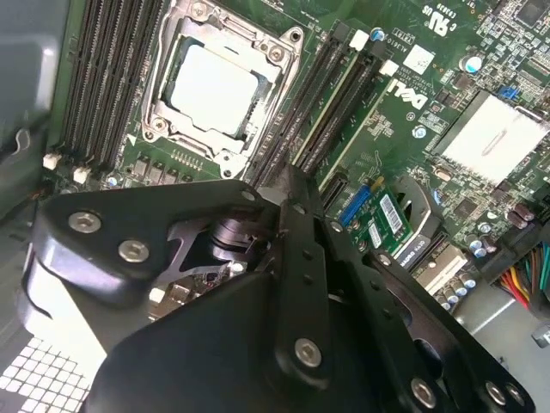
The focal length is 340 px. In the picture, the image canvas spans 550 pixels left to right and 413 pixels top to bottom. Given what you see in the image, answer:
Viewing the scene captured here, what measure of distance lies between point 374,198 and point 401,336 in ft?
0.46

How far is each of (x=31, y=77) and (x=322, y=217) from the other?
0.19 metres

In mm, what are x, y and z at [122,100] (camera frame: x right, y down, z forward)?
(-93, -64, 208)

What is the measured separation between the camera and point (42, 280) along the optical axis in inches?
2.85

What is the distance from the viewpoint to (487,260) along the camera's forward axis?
0.786 feet

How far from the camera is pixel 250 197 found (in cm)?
11.9

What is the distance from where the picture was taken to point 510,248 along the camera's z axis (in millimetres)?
228

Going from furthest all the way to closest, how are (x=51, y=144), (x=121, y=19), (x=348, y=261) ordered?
(x=51, y=144) > (x=121, y=19) > (x=348, y=261)

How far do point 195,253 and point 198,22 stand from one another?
0.14 meters

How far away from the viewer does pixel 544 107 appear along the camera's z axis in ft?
0.64

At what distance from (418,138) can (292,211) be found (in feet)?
0.42

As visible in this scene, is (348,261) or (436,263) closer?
(348,261)

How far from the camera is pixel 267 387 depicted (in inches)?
2.44

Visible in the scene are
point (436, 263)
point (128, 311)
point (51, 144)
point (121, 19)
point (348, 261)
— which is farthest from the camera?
point (436, 263)

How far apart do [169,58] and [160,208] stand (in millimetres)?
135

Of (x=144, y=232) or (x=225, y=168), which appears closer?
(x=144, y=232)

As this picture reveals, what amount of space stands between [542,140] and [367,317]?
0.20 meters

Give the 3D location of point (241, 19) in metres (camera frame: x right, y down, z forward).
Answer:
(-0.018, -0.099, 0.181)

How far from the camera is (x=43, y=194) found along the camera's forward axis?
0.805 ft

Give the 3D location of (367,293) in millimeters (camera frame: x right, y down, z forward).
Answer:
(25, 24, 91)

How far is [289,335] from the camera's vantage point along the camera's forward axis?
6.7 centimetres

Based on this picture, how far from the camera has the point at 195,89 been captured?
0.20 metres

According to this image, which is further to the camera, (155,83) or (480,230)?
(480,230)
